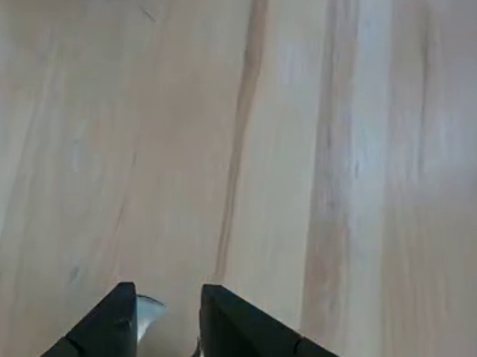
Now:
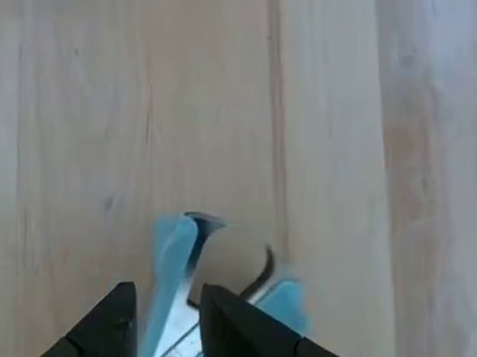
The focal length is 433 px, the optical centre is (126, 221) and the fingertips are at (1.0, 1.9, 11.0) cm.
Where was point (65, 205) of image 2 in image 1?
[37, 267]
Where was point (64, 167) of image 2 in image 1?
[44, 234]
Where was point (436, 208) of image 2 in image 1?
[337, 329]
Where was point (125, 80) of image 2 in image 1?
[110, 173]
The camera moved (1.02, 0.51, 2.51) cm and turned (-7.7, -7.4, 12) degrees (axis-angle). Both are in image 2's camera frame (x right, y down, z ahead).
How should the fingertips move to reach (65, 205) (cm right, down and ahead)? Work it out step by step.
Same point in image 1: (37, 267)
Lens distortion: small
With the camera's turn undone = (37, 267) rotated by (7.7, 7.4, -12) degrees = (99, 220)
Shift in x = 99 − 65 = 34 px
Pixels from centre = 99 − 126 = -27 px
Depth = (focal length × move right − pixels from centre × move ahead) ÷ shift = (433 × 1.02 − (-27) × 2.51) ÷ 34 = (441.66 − (-67.77)) ÷ 34 = 509.43 ÷ 34 = 15.0 cm
Right of the camera = (x − centre x) × depth ÷ focal length = (65 − 126) × 15.0 ÷ 433 = -2.1 cm
Down from the camera = (y − centre y) × depth ÷ focal length = (205 − 221) × 15.0 ÷ 433 = -0.6 cm
From the fingertips = (right, down, depth) − fingertips = (-2.1, -0.6, 15.0) − (1.0, 1.9, 11.0) = (-3.1, -2.5, 4.0) cm
Between the fingers? no
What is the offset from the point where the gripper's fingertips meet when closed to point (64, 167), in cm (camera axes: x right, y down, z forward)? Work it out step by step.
Same point in image 1: (44, 234)
Lens distortion: small
With the camera's turn undone = (44, 234) rotated by (7.7, 7.4, -12) degrees = (99, 187)
Shift in x = 99 − 64 = 35 px
Pixels from centre = 99 − 126 = -27 px
Depth = (focal length × move right − pixels from centre × move ahead) ÷ shift = (433 × 1.02 − (-27) × 2.51) ÷ 35 = (441.66 − (-67.77)) ÷ 35 = 509.43 ÷ 35 = 14.6 cm
Right of the camera = (x − centre x) × depth ÷ focal length = (64 − 126) × 14.6 ÷ 433 = -2.1 cm
Down from the camera = (y − centre y) × depth ÷ focal length = (167 − 221) × 14.6 ÷ 433 = -1.8 cm
From the fingertips = (right, down, depth) − fingertips = (-2.1, -1.8, 14.6) − (1.0, 1.9, 11.0) = (-3.1, -3.7, 3.6) cm
Between the fingers? no
